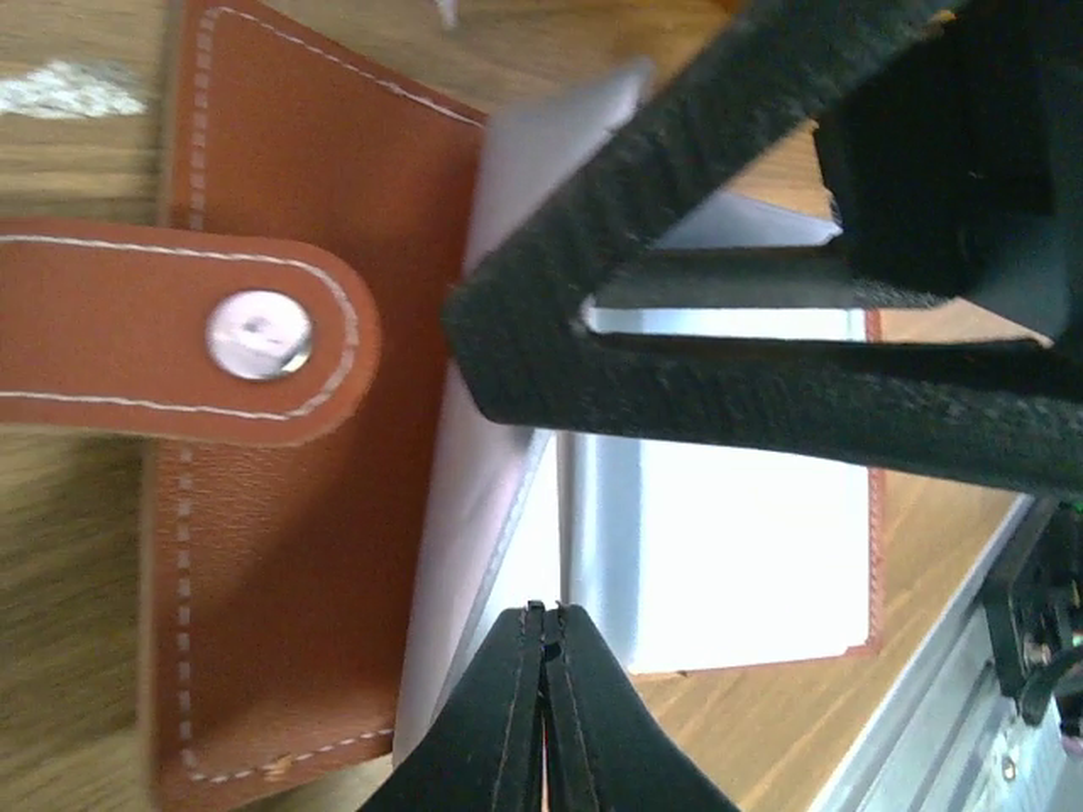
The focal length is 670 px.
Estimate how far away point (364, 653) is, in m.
0.099
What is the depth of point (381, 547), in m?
0.103
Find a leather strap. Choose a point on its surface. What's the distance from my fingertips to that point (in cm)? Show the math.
Where the fingertips would meet: at (544, 651), depth ≈ 9.5 cm
Leather strap: at (107, 305), depth ≈ 6.6 cm
Forward = object depth - fingertip depth = 6.6 - 9.5 = -2.9 cm
Right of the fingertips ≈ -4.4 cm
Down from the fingertips ≈ -4.5 cm
Total distance = √(forward² + right² + down²) = √((-2.9)² + (-4.4)² + (-4.5)²) = 6.9 cm
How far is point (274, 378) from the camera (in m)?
0.068
